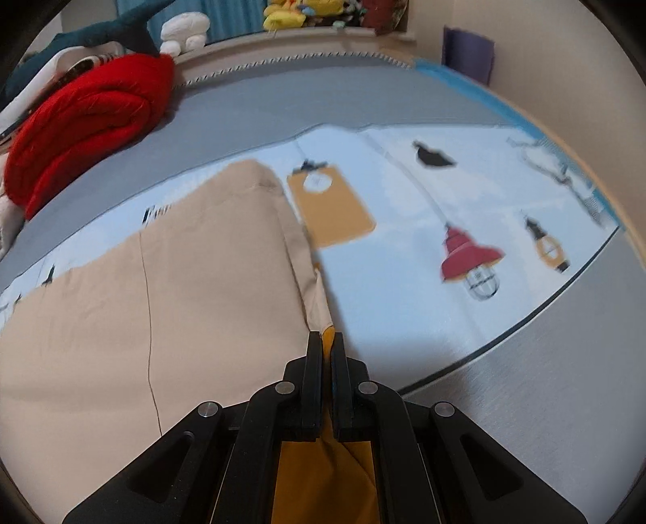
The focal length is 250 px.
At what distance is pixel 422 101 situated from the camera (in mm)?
383

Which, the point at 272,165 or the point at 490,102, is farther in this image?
the point at 490,102

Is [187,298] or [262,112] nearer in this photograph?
[187,298]

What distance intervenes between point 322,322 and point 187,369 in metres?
0.09

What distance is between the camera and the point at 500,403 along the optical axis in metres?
0.12

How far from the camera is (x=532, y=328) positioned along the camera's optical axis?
0.14m

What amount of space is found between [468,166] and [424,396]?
0.27 metres

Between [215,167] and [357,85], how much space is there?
0.39m

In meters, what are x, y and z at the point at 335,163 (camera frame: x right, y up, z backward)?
(0.013, 0.119, -0.253)

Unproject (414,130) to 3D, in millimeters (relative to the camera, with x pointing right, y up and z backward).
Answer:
(131, 208, -303)

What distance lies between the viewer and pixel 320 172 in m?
0.24

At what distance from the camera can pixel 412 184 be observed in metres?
0.23

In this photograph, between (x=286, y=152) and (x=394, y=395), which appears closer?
(x=394, y=395)

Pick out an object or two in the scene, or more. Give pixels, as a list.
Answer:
- wall [565,60]

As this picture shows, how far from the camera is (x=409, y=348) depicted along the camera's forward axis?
14.6 centimetres

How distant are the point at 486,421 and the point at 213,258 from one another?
0.727ft

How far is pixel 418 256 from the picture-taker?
183 mm

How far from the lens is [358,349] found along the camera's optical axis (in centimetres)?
14.8
